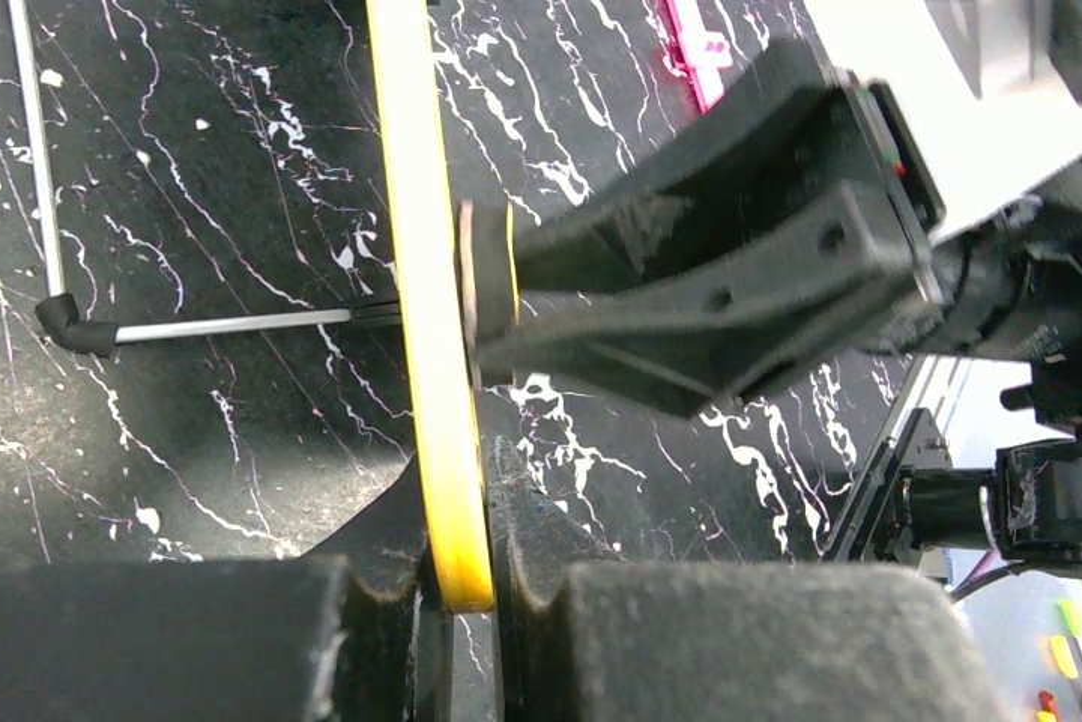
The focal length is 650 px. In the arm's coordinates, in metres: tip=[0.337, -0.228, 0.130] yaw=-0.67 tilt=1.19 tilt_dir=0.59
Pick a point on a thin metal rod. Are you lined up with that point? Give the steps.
Thin metal rod: pixel (30, 83)
Spot straight below the gripper: (284, 469)
Gap right in the picture: about -0.095 m
Gap up in the picture: about 0.124 m
Picture right, in the arm's axes = (cos(yaw), sin(yaw)) = (cos(-0.67), sin(-0.67)) = (0.784, -0.621)
Picture up, in the arm's axes = (-sin(yaw), cos(yaw)) = (0.621, 0.784)
Move = gap right * picture right + gap up * picture up = -0.095 * (0.784, -0.621) + 0.124 * (0.621, 0.784) = (0.003, 0.156) m
Target = tip + move = (0.337, -0.228) + (0.003, 0.156) = (0.340, -0.072) m
Length of the move = sqrt(0.003^2 + 0.156^2) = 0.156 m
Lined up (within 0.02 m)? 0.156 >= 0.02, so no
